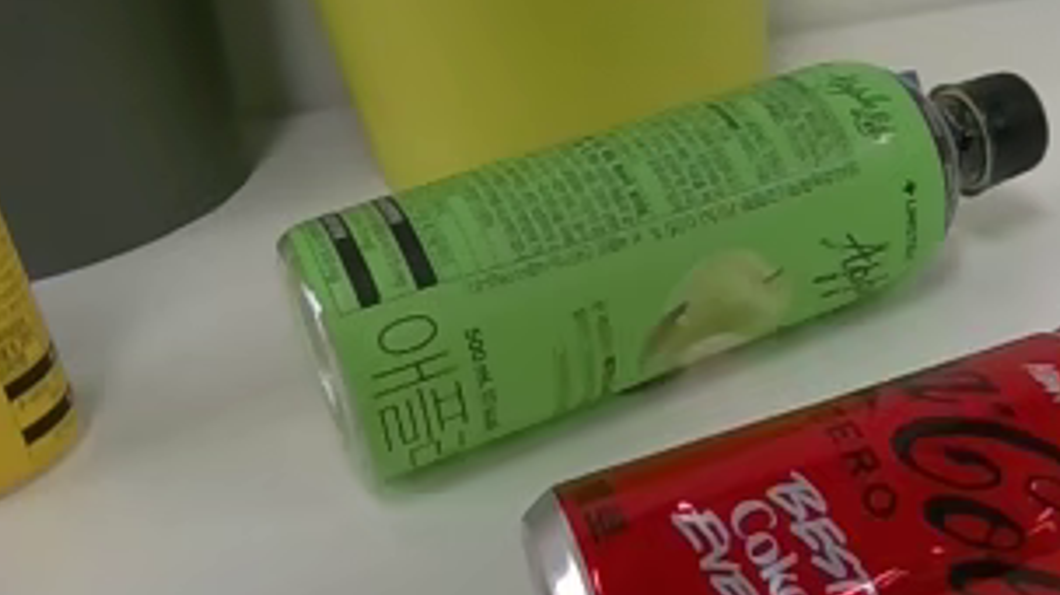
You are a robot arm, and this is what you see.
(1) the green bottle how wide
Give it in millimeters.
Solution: 59
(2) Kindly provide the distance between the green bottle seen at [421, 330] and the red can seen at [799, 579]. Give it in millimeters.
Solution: 127
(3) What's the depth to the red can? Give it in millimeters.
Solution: 208
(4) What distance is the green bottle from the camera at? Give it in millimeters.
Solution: 302
